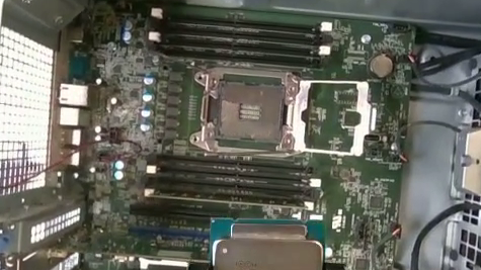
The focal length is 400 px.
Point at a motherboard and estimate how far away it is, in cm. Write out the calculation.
Pixel: (231, 114)
Endpoints: (86, 151), (401, 167)
Size in the image = √((401 − 86)² + (167 − 151)²) = 315 px
Physical size ≈ 28.4 cm
Distance from the camera = focal length × physical size / size in the image = 400 × 28.4 / 315 = 36.1 cm
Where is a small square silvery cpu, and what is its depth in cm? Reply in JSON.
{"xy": [267, 261], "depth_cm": 15.7}
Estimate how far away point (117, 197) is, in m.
0.363
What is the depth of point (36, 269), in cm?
28.3
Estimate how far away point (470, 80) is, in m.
0.371
